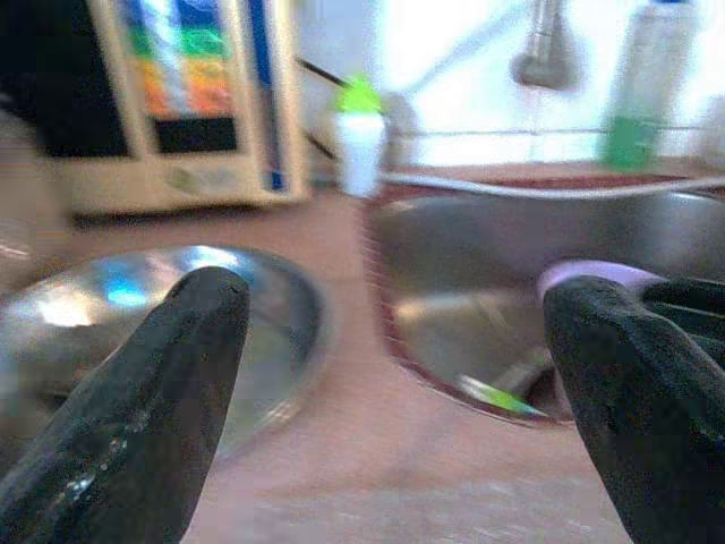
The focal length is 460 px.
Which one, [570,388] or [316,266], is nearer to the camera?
[570,388]

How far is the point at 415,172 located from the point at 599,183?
21.0 centimetres

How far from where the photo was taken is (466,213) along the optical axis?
1.641ft

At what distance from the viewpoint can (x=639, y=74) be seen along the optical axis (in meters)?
0.498

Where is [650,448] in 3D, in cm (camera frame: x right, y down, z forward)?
(4.2, 2.5, 6.6)

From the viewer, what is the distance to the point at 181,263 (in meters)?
0.281

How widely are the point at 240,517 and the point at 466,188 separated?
40.1 cm

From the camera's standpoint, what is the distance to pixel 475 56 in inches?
20.10

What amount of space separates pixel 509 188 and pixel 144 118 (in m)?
0.359

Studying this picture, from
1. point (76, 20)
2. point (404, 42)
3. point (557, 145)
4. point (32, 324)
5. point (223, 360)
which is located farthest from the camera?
point (557, 145)

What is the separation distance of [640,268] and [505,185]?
0.671ft

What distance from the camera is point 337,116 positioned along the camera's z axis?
43.0cm

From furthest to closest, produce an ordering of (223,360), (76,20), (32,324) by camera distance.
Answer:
(76,20), (32,324), (223,360)

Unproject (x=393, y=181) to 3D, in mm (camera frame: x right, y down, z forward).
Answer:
(30, -101, 497)

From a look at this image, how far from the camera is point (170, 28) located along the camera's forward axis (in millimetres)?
327

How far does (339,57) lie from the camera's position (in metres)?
0.494

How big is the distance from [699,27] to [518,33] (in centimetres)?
21.9

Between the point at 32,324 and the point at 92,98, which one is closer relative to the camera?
the point at 32,324

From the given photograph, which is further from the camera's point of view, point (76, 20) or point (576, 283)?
point (76, 20)

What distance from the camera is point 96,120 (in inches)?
13.73

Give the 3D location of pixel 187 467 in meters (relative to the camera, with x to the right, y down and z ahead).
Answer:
(-0.026, 0.028, 0.067)

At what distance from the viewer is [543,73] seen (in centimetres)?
51.4

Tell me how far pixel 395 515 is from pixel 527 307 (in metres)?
0.397
